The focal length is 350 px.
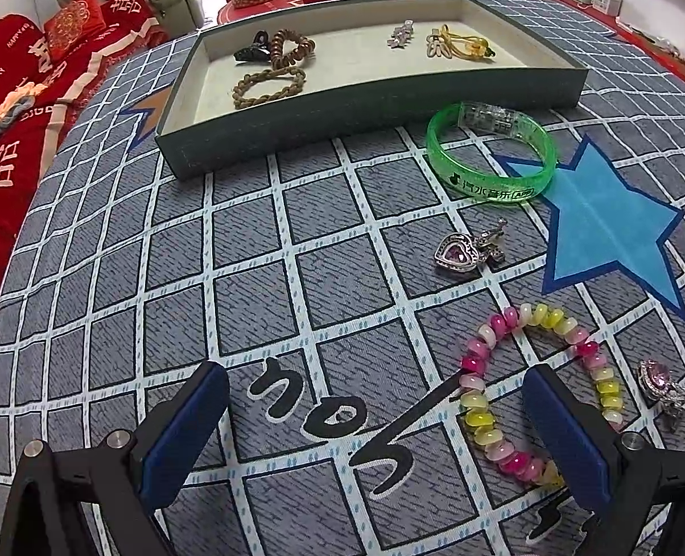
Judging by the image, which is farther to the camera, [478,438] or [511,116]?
[511,116]

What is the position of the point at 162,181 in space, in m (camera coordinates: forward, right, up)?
(0.198, -0.117, 0.060)

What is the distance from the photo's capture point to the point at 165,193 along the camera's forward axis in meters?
0.191

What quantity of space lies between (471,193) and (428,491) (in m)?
0.132

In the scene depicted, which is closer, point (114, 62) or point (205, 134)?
point (205, 134)

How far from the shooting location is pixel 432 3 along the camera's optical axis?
287mm

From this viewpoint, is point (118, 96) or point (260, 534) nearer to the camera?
point (260, 534)

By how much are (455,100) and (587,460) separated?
197mm

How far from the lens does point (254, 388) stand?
12.5cm

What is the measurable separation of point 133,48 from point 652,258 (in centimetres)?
200.5

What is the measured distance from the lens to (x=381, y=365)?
12.5 centimetres

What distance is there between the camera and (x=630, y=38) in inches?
35.24

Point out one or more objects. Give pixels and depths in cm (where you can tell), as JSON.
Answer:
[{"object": "grey-green tray", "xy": [370, 125], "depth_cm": 19.1}, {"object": "pink-and-yellow bead bracelet", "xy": [483, 420]}, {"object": "pink crystal brooch", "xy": [660, 389], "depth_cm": 9.3}, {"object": "blue star", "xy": [603, 222], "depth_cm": 14.5}, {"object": "heart pendant", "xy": [463, 252], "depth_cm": 14.0}, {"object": "green bangle", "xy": [490, 156]}]

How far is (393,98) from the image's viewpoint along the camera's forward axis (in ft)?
0.580

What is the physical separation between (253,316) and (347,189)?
0.256 feet

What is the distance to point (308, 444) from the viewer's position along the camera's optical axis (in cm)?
11.2

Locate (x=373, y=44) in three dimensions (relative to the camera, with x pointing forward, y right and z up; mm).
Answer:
(265, 24, 209)

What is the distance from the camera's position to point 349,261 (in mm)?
149
